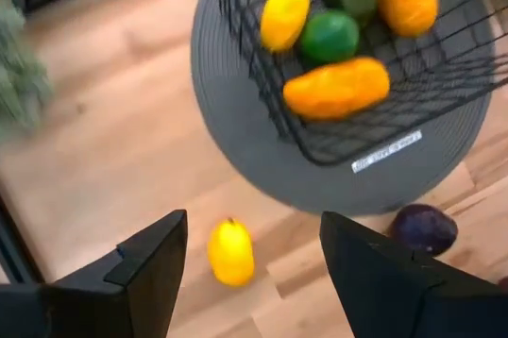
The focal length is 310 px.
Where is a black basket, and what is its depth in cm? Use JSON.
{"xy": [445, 65], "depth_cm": 37.0}
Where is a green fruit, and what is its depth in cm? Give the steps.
Pixel: (330, 37)
Edges: (302, 36), (358, 36)
Apparent size = 358 − 302 = 56 px
Physical size ≈ 5.6 cm
Distance from the camera = focal length × physical size ÷ apparent size = 310 × 5.6 ÷ 56 = 31.0 cm
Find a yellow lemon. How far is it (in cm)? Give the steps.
Pixel: (228, 245)
Edges: (226, 221), (235, 286)
Apparent size = √((235 − 226)² + (286 − 221)²) = 66 px
Physical size ≈ 6.6 cm
Distance from the camera = focal length × physical size ÷ apparent size = 310 × 6.6 ÷ 66 = 31.0 cm
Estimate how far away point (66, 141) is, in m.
0.327
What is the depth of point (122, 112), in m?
0.333
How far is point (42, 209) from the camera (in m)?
0.325
